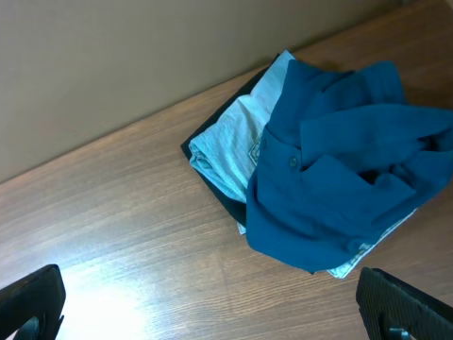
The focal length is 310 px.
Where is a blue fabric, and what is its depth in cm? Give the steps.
Location: (361, 152)
Opposite edges: (317, 270), (394, 66)
Size in the image = sqrt((394 - 317)^2 + (270 - 66)^2) = 218 px
Actual size ≈ 24.9 cm
Distance from the camera = focal length * actual size / size in the image = 310 * 24.9 / 218 = 35.4 cm
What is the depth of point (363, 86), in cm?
34.2
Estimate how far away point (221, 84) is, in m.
0.574
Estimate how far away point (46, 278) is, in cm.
8.5
